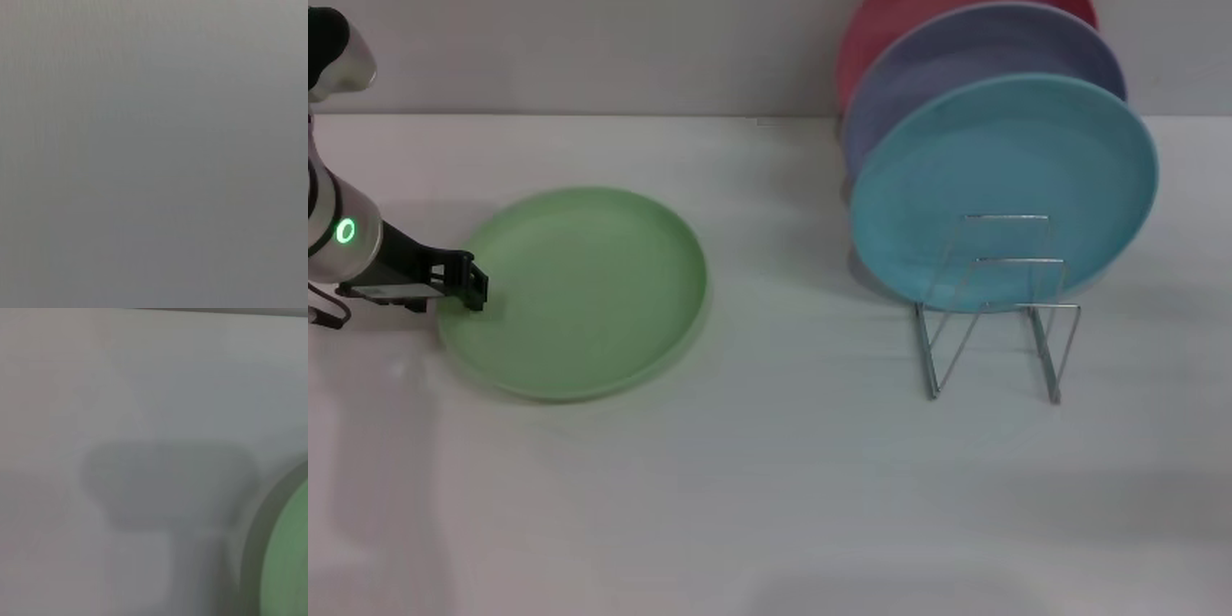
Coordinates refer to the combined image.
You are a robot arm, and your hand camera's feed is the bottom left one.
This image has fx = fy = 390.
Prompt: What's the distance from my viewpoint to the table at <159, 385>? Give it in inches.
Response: 11.2

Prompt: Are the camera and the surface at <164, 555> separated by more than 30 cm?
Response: No

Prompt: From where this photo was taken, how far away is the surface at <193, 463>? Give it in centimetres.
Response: 26.2

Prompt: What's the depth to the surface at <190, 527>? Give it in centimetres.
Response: 24.6

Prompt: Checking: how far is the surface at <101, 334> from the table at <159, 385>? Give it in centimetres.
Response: 5.9

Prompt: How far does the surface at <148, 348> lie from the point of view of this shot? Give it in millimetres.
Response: 294

